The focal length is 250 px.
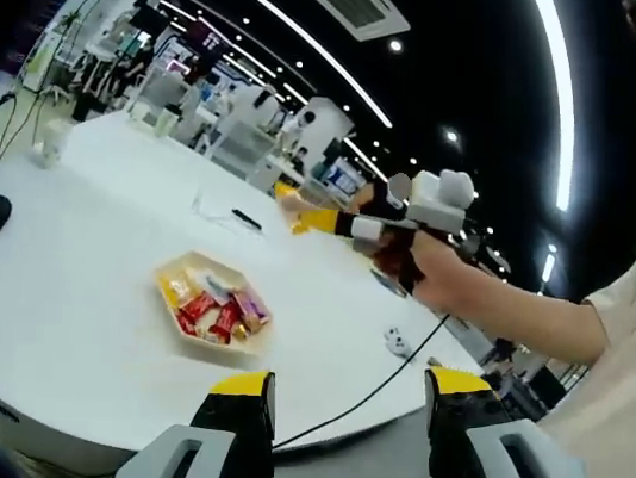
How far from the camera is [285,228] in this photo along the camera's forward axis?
3.494ft

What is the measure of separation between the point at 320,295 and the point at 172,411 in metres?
0.573

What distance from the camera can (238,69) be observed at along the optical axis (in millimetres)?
4823

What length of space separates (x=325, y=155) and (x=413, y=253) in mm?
4122

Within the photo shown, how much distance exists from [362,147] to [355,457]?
5807 mm

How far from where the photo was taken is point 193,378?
0.250 metres

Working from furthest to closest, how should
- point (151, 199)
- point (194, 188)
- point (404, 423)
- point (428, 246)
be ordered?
point (194, 188) > point (151, 199) > point (404, 423) > point (428, 246)

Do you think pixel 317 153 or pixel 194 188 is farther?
pixel 317 153

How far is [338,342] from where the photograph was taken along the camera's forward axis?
0.565 meters

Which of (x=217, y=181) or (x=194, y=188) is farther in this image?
(x=217, y=181)

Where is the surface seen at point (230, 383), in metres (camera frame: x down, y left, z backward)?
(0.058, 0.038, -0.088)

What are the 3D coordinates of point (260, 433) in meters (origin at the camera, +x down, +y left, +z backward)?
(0.061, 0.021, -0.062)

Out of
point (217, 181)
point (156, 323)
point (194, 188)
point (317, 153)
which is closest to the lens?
point (156, 323)

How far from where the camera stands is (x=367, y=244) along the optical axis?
0.278 meters

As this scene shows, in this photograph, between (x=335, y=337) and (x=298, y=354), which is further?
(x=335, y=337)

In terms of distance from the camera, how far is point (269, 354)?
1.264 feet

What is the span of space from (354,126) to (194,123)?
412.7 cm

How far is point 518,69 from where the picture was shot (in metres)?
1.410

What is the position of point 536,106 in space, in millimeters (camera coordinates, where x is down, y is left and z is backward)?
(-1441, -2181, -1587)

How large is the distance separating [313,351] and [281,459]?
0.856 feet

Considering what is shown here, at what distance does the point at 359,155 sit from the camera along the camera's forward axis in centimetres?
542.2

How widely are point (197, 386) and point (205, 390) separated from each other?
0.037 ft

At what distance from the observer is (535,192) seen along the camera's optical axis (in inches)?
103.68
